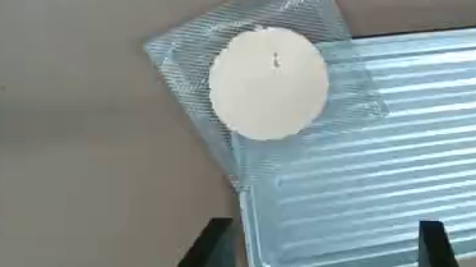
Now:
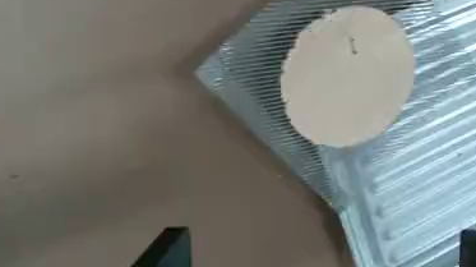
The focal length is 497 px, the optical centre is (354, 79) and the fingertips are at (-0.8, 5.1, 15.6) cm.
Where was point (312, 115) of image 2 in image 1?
[232, 107]
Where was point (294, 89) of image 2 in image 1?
[220, 81]
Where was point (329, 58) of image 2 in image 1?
[254, 64]
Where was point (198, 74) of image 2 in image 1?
[145, 48]
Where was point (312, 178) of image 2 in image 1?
[222, 157]
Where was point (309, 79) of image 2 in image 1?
[234, 77]
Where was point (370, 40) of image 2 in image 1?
[292, 59]
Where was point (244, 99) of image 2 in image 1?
[179, 77]
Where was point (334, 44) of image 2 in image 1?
[261, 54]
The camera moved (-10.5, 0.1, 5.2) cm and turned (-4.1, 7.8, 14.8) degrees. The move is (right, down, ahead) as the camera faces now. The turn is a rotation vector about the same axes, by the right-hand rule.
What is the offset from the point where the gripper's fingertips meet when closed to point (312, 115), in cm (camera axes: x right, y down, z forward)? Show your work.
Same point in image 1: (232, 107)
Lens distortion: small
Without the rotation = (232, 107) rotated by (4.1, -7.8, -14.8) degrees = (166, 113)
Shift in x = 166 - 312 = -146 px
Pixels from centre = 166 - 354 = -188 px
Depth = (focal length * move right - pixels from centre * move ahead) / shift = (497 * (-10.5) - (-188) * 5.2) / (-146) = (-5218.5 - (-977.6)) / (-146) = -4240.9 / (-146) = 29.0 cm
Right of the camera = (x - centre x) * depth / focal length = (312 - 354) * 29.0 / 497 = -2.5 cm
Down from the camera = (y - centre y) * depth / focal length = (115 - 79) * 29.0 / 497 = 2.1 cm
Offset = (right, down, depth) - fingertips = (-2.5, 2.1, 29.0) - (-0.8, 5.1, 15.6) = (-1.7, -3.0, 13.4) cm
Between the fingers? no
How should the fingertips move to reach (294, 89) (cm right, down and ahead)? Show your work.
Same point in image 1: (220, 81)
Lens distortion: small
Without the rotation = (220, 81) rotated by (4.1, -7.8, -14.8) degrees = (146, 90)
Shift in x = 146 - 294 = -148 px
Pixels from centre = 146 - 354 = -208 px
Depth = (focal length * move right - pixels from centre * move ahead) / shift = (497 * (-10.5) - (-208) * 5.2) / (-148) = (-5218.5 - (-1081.6)) / (-148) = -4136.9 / (-148) = 28.0 cm
Right of the camera = (x - centre x) * depth / focal length = (294 - 354) * 28.0 / 497 = -3.4 cm
Down from the camera = (y - centre y) * depth / focal length = (89 - 79) * 28.0 / 497 = 0.6 cm
Offset = (right, down, depth) - fingertips = (-3.4, 0.6, 28.0) - (-0.8, 5.1, 15.6) = (-2.6, -4.5, 12.4) cm
Between the fingers? no
